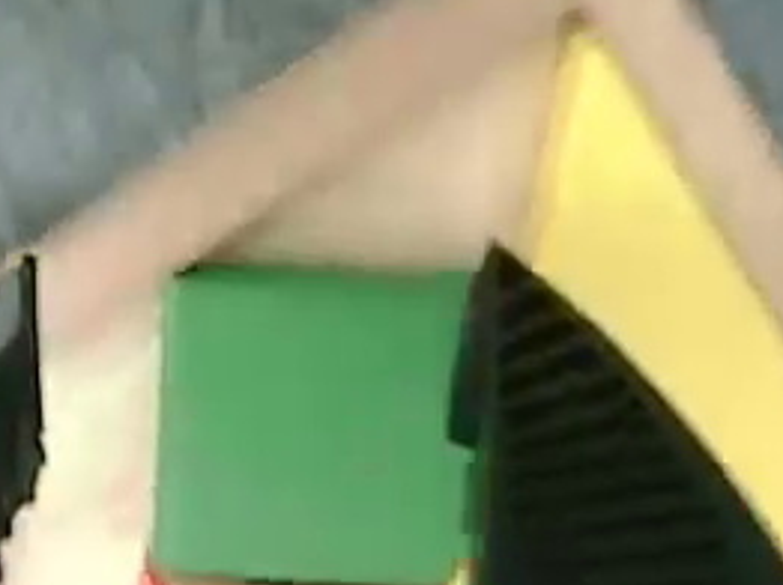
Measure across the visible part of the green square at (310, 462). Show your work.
Actual span ≈ 3.8 cm
Endpoints: (308, 582), (314, 271)
Span in the image = √((314 - 308)² + (582 - 271)²) = 311 px
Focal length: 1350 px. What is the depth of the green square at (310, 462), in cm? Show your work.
Distance from the camera = focal length × actual span / span in the image = 1350 × 3.8 / 311 = 16.5 cm
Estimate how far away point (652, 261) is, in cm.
15.3
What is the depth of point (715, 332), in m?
0.155
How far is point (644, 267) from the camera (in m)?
0.153
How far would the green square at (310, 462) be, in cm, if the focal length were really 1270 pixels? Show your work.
Distance from the camera = focal length × actual span / span in the image = 1270 × 3.8 / 311 = 15.5 cm
